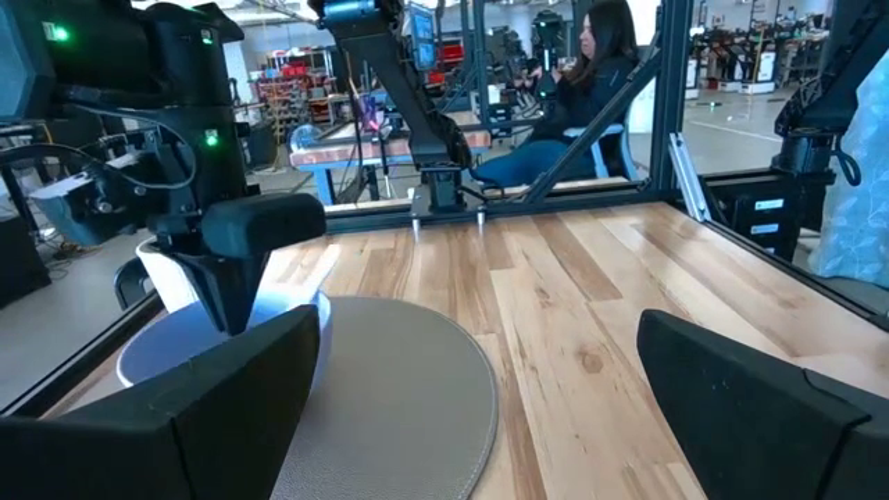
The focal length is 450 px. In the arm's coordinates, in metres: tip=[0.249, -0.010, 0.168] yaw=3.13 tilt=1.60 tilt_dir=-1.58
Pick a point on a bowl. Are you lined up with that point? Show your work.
Bowl: pixel (168, 340)
Spot straight below the gripper: below the image
Offset right in the image ≈ -0.242 m
Offset up in the image ≈ 0.212 m
Image right, in the arm's axes = (cos(yaw), sin(yaw)) = (cos(3.13), sin(3.13)) = (-1.000, 0.012)
Image up, in the arm's axes = (-sin(yaw), cos(yaw)) = (-0.012, -1.000)
Move = offset right × image right + offset up × image up = -0.242 × (-1.000, 0.012) + 0.212 × (-0.012, -1.000) = (0.239, -0.215) m
New position = tip + move = (0.249, -0.010) + (0.239, -0.215) = (0.488, -0.225) m
Distance to move = √(0.239² + (-0.215)²) = 0.321 m
Lined up (within 0.02 m)? 0.321 ≥ 0.02, so no
